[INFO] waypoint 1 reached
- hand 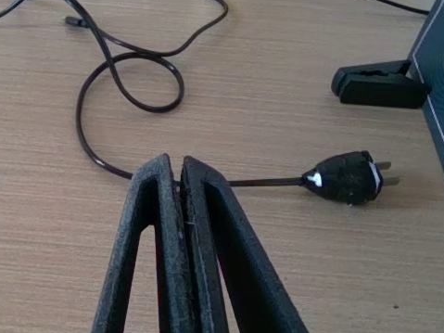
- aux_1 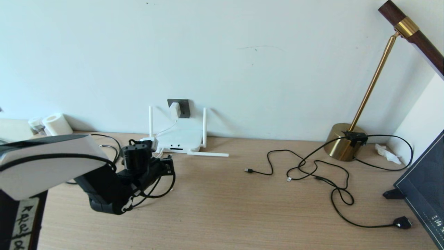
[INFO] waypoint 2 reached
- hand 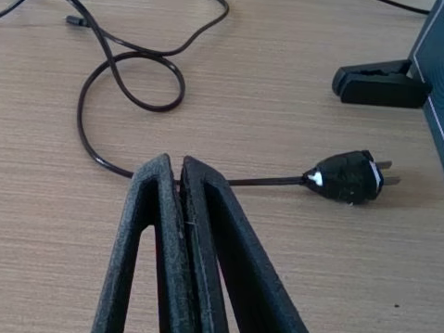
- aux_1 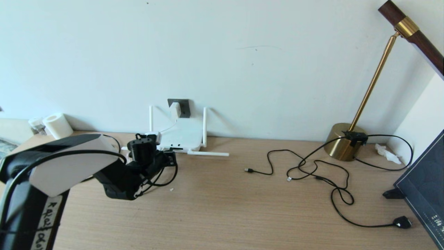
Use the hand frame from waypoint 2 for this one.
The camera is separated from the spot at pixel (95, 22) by 44 centimeters.
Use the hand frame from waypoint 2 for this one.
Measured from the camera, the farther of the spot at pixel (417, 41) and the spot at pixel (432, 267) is the spot at pixel (417, 41).
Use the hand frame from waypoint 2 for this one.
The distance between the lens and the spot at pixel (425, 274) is 35 centimeters.
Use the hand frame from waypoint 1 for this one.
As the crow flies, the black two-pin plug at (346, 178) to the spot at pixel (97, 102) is 17 centimeters.
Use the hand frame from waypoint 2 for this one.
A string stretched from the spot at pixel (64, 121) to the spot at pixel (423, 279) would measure 23 centimeters.
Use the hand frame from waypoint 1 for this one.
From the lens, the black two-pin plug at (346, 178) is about 35 centimeters away.
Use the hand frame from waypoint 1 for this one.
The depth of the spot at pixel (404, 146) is 41 centimeters.
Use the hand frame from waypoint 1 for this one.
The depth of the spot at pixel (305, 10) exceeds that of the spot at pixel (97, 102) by 11 centimeters.
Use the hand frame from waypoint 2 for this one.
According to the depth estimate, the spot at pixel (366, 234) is 36 centimeters from the camera.
